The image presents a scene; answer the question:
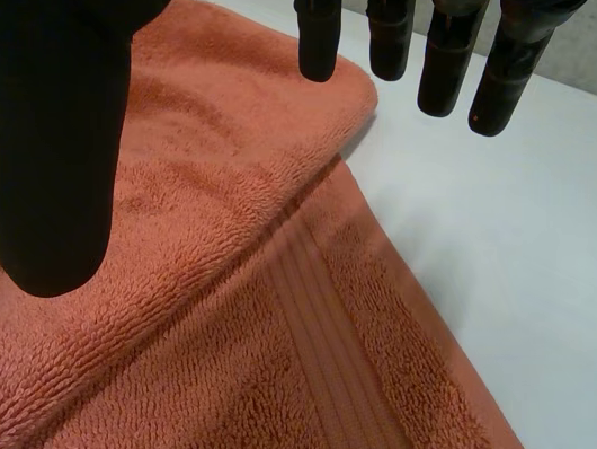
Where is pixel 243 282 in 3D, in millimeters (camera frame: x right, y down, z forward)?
(-23, 24, 185)

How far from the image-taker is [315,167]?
25.0cm

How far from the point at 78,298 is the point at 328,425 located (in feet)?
0.31

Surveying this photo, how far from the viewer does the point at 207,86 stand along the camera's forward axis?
301 millimetres

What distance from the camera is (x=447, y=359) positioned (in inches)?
6.94

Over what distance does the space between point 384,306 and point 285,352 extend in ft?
0.17

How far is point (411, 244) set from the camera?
24.4 cm

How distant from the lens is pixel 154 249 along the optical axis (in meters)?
0.17

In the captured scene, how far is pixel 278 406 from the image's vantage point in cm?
14.6

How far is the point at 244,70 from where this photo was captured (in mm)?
332

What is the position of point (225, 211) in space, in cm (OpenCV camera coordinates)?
(-3.2, -0.6, 19.6)

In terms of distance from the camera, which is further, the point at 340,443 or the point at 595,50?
the point at 595,50

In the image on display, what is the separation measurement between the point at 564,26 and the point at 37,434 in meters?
0.71

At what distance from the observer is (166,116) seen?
26.4 centimetres

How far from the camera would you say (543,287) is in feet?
0.78

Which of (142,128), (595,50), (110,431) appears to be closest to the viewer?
(110,431)

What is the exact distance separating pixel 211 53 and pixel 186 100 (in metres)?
0.07

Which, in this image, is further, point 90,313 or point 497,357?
point 497,357

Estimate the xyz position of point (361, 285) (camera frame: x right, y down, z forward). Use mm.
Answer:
(28, 28, 200)

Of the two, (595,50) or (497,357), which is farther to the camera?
(595,50)

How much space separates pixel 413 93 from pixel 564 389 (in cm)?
30.5

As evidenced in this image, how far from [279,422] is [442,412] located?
0.06 metres

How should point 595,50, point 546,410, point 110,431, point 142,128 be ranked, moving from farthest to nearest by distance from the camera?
point 595,50, point 142,128, point 546,410, point 110,431
